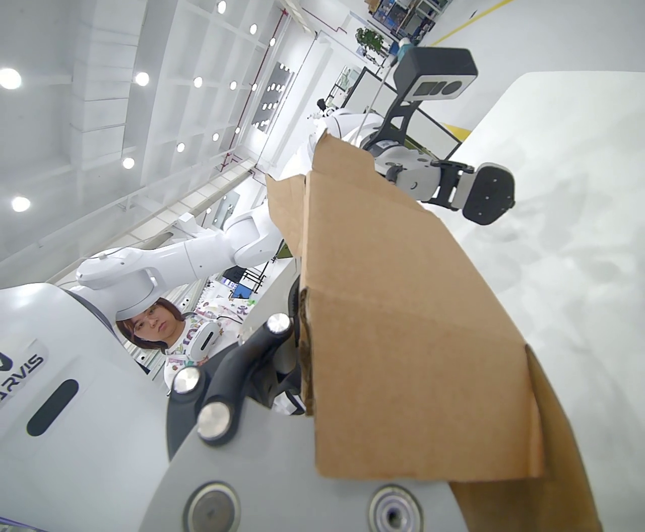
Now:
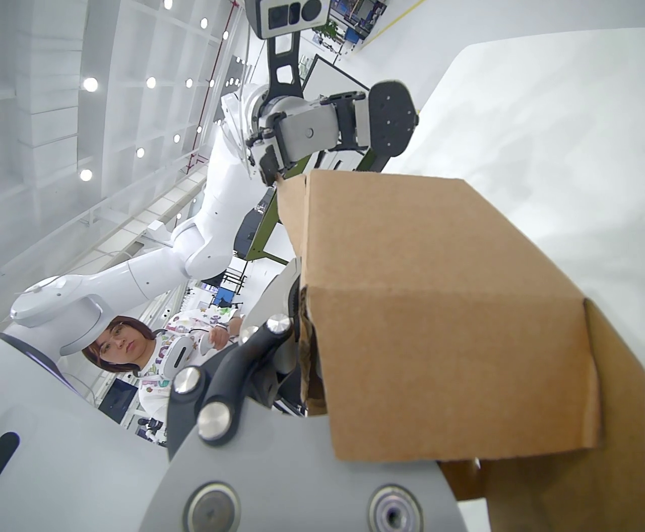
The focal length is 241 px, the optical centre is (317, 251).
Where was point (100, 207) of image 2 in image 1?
[138, 194]
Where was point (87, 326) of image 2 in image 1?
[141, 296]
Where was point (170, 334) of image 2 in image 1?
[199, 318]
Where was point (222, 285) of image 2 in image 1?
[242, 282]
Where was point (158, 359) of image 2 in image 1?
[186, 340]
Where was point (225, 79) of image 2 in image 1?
[267, 84]
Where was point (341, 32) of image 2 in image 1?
[386, 46]
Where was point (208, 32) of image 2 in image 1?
[256, 38]
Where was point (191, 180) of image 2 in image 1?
[224, 177]
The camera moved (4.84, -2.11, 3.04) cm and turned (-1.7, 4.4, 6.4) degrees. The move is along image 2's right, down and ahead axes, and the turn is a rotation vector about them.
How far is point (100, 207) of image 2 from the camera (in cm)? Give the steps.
Match in image 1: (138, 194)
Lens distortion: too large to triangulate
Depth by eye ≈ 443.5 cm
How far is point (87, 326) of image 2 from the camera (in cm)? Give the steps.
Match in image 1: (141, 296)
Lens distortion: too large to triangulate
Depth by eye ≈ 42.6 cm
